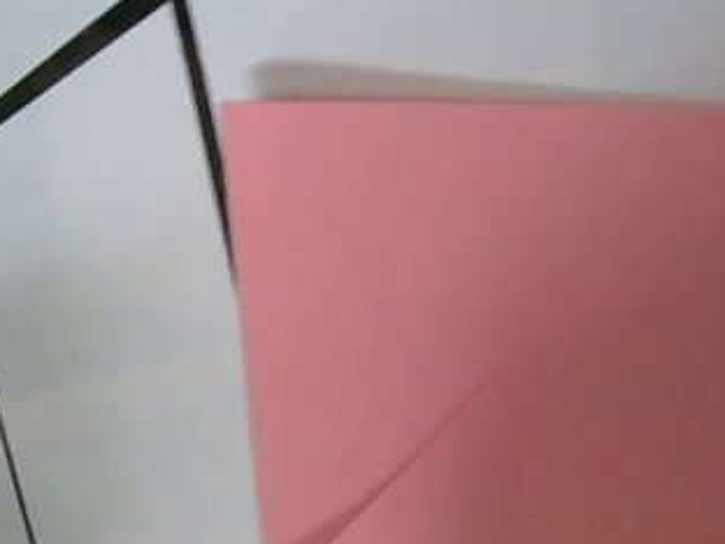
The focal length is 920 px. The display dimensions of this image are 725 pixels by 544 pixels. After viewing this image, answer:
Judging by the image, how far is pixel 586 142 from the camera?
73mm

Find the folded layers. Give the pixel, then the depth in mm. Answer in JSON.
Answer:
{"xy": [691, 431], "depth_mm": 68}

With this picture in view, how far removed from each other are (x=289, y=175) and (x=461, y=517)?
0.133 feet

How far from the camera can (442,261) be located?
0.09 meters

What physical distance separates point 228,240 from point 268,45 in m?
0.03

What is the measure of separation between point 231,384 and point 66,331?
0.05 metres

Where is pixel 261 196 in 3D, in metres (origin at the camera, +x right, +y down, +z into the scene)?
(-0.011, -0.008, 0.105)

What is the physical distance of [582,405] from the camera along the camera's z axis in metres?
0.07

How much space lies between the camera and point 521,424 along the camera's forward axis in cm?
8.0

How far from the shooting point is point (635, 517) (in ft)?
0.24

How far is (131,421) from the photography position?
146 millimetres

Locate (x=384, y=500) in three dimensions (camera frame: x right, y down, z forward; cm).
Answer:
(0.2, 2.4, 9.5)

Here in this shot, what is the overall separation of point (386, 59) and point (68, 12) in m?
0.07

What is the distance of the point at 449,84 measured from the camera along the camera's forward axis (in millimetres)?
85

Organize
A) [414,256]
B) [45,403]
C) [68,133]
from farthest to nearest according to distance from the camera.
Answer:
1. [45,403]
2. [68,133]
3. [414,256]

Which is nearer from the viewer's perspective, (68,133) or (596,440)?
(596,440)

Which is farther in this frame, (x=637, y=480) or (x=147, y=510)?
(x=147, y=510)

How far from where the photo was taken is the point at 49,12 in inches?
5.59
